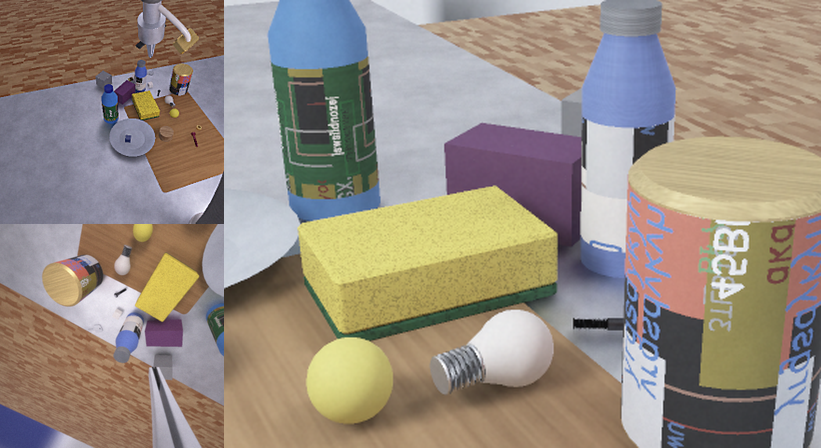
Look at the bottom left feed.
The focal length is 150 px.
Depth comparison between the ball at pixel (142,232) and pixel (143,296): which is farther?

Probably pixel (143,296).

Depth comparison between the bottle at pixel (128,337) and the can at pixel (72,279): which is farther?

Probably the bottle.

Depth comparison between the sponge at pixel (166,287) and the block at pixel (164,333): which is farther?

Probably the block.

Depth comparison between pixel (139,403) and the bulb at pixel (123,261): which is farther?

Probably pixel (139,403).

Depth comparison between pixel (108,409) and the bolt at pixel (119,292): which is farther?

Probably pixel (108,409).

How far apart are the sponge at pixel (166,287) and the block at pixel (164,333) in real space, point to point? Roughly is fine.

It's about 10 centimetres.

